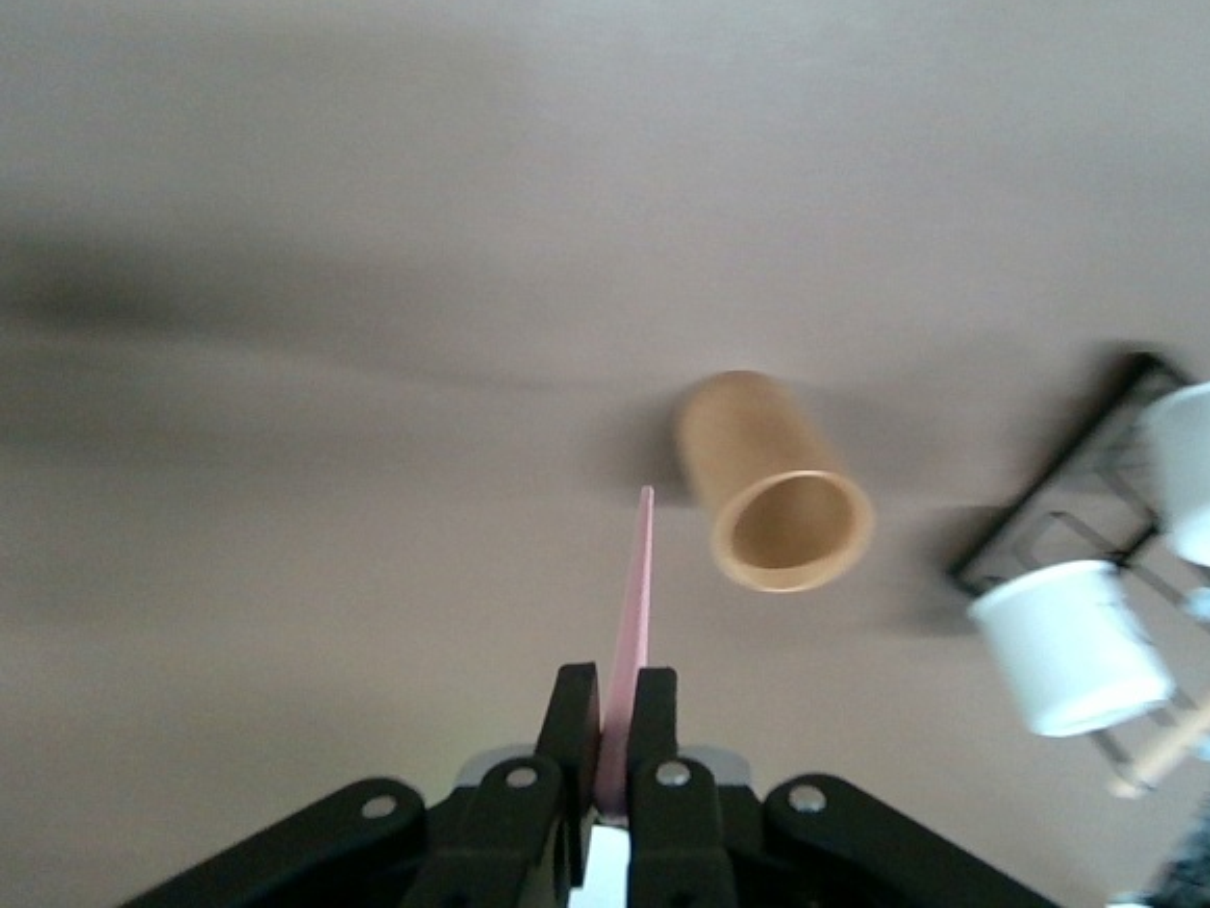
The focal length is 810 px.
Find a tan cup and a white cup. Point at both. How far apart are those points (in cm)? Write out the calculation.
Tan cup: pixel (794, 521), depth: about 48.1 cm
White cup: pixel (1075, 657), depth: about 48.8 cm
Difference across the image: about 19.3 cm
Depth difference = 48.8 - 48.1 = 0.7 cm
Straight-line distance = sqrt(difference across the image^2 + depth difference^2) = sqrt(19.3^2 + 0.7^2) = 19.3 cm
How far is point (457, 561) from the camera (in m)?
0.552
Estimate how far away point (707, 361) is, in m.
0.515
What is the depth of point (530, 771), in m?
0.117
